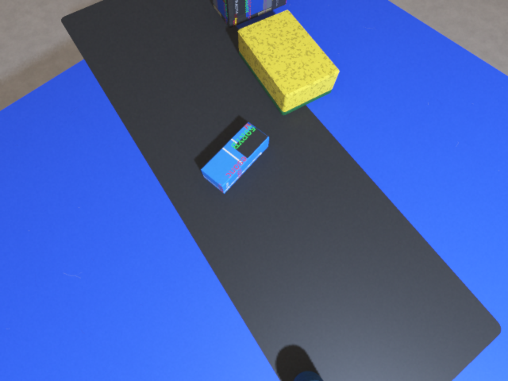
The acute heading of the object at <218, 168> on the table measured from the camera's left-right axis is 50°.
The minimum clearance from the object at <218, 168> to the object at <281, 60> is 45 millimetres.
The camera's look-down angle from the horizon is 70°.
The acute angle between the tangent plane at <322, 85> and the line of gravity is 0°.
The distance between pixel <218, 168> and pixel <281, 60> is 149 millimetres.
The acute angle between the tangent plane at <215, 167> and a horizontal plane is 0°.
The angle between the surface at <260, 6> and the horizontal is 90°.
